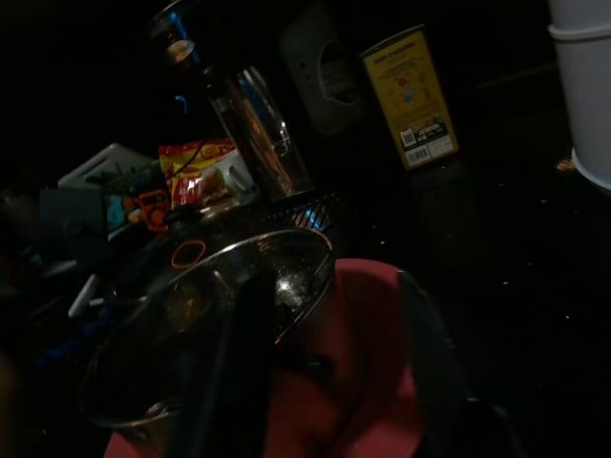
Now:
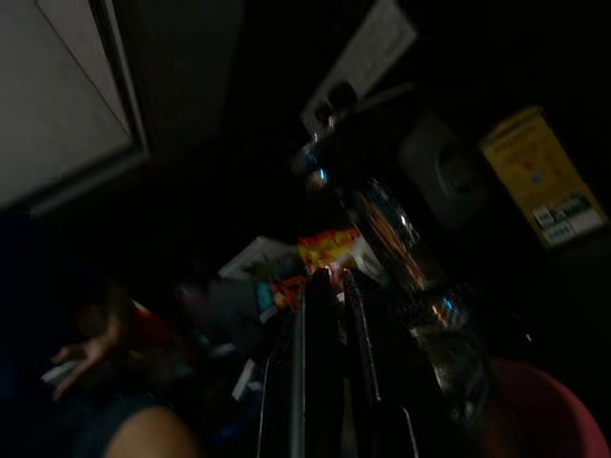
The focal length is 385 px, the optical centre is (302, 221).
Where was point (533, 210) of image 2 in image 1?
[400, 129]
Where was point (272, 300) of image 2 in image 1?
[125, 215]
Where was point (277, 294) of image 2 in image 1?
[132, 211]
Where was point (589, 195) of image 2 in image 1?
[448, 122]
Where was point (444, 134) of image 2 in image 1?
[329, 33]
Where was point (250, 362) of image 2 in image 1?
[94, 278]
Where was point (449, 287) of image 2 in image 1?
[315, 198]
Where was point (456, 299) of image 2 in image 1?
[320, 210]
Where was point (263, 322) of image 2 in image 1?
[110, 237]
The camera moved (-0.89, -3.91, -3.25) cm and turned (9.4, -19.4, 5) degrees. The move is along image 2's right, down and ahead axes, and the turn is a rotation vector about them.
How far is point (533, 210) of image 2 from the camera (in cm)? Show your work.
Match in image 1: (400, 129)
Lens distortion: small
Without the rotation = (400, 129) rotated by (-9.4, 19.4, -5) degrees = (546, 170)
Shift in y = 170 - 210 = -40 px
Pixels from centre = 170 - 221 = -51 px
Depth = (focal length * move down - pixels from centre * move ahead) / shift = (385 * (-3.91) - (-51) * (-3.25)) / (-40) = (-1505.35 - 165.75) / (-40) = -1671.1 / (-40) = 41.8 cm
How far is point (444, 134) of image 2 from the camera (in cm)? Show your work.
Match in image 1: (329, 33)
Lens distortion: small
Without the rotation = (329, 33) rotated by (-9.4, 19.4, -5) degrees = (447, 88)
Shift in y = 88 - 134 = -46 px
Pixels from centre = 88 - 221 = -133 px
Depth = (focal length * move down - pixels from centre * move ahead) / shift = (385 * (-3.91) - (-133) * (-3.25)) / (-46) = (-1505.35 - 432.25) / (-46) = -1937.6 / (-46) = 42.1 cm
